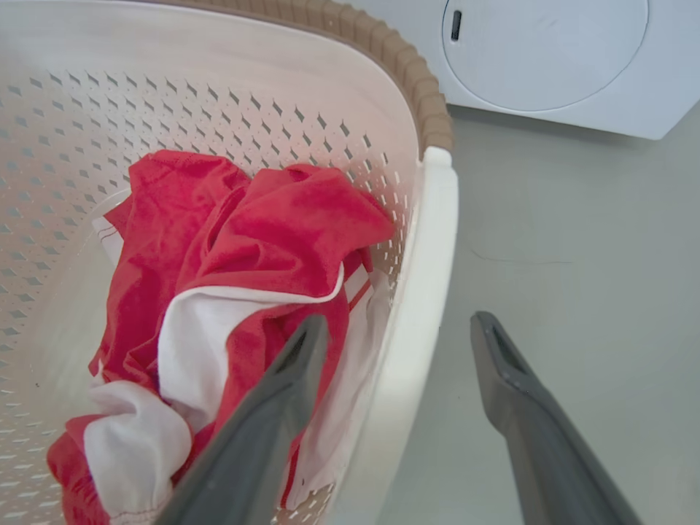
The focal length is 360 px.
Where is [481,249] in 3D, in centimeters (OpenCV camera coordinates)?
(9.9, -1.0, 26.4)

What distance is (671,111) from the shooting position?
0.763 feet

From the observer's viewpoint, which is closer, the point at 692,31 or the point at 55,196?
the point at 692,31

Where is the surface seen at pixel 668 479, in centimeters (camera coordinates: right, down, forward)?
(19.4, 13.2, 18.4)

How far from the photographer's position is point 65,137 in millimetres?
234

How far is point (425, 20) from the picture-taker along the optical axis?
238 millimetres

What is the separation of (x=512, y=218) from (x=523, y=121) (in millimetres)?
94

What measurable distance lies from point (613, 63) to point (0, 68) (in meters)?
0.348

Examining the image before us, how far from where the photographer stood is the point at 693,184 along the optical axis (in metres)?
0.253

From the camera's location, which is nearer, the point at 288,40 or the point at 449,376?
the point at 288,40

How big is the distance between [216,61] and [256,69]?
0.069 ft

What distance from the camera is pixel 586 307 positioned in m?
0.234

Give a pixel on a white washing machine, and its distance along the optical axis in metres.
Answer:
(545, 50), 0.228 metres

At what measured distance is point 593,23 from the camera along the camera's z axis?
202 millimetres

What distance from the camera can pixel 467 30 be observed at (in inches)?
9.23

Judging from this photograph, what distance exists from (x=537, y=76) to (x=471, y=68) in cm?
4.7

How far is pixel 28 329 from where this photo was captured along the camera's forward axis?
0.770ft
